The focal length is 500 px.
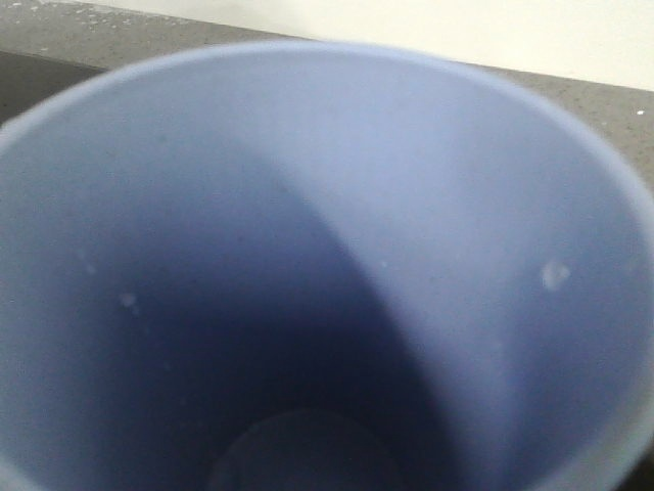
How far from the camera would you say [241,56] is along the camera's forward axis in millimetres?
93

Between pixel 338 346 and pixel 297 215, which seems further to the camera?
pixel 338 346

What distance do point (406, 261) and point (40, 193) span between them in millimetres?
69

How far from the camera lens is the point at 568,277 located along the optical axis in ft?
0.255

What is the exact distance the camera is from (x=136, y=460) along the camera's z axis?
106mm

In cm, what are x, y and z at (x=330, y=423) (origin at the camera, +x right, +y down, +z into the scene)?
(0.2, 5.7, 15.0)

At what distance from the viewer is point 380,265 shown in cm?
11.2

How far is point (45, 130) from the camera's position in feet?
0.259

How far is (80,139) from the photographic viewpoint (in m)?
0.083

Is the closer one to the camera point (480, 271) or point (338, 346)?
point (480, 271)

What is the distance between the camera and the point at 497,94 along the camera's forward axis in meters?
0.086

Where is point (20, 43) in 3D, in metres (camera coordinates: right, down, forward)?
(-0.207, -0.130, 0.346)

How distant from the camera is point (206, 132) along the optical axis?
0.314 feet

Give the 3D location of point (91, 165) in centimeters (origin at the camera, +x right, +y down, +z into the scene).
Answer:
(-3.9, -1.2, 8.5)

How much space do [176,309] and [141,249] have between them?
0.018 metres

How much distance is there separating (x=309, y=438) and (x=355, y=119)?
0.096 metres

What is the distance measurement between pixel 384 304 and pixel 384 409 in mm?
37

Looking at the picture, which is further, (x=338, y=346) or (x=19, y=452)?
(x=338, y=346)

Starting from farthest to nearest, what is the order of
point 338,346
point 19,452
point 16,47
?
1. point 16,47
2. point 338,346
3. point 19,452

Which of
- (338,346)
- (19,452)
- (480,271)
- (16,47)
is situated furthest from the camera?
(16,47)

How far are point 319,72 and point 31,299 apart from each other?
0.208ft

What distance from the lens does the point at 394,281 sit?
0.112m

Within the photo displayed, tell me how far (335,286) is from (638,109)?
0.880 feet
